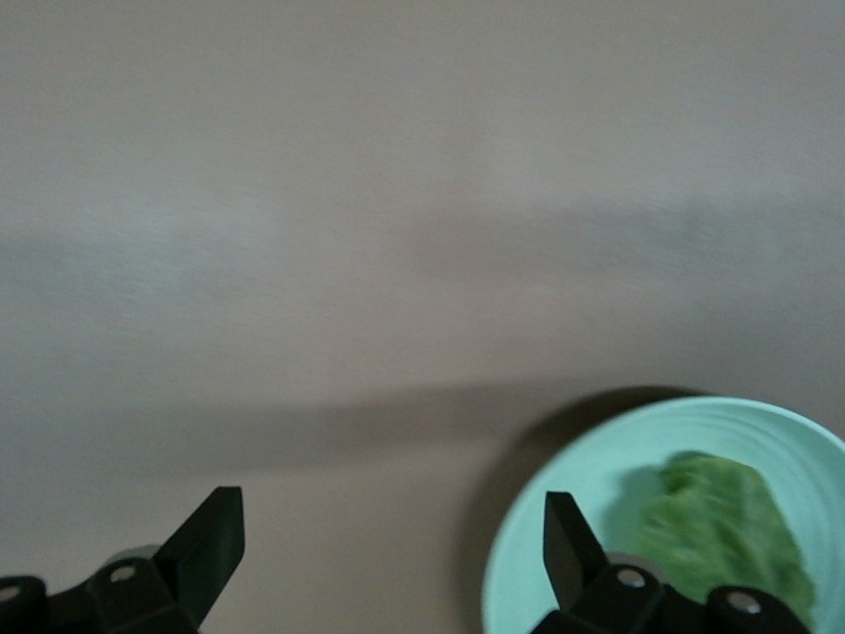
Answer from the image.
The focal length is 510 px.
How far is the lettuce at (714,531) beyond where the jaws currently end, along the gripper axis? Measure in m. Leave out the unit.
0.080
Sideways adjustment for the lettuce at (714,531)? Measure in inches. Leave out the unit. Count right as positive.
6.0
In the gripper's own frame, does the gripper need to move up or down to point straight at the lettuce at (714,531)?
down
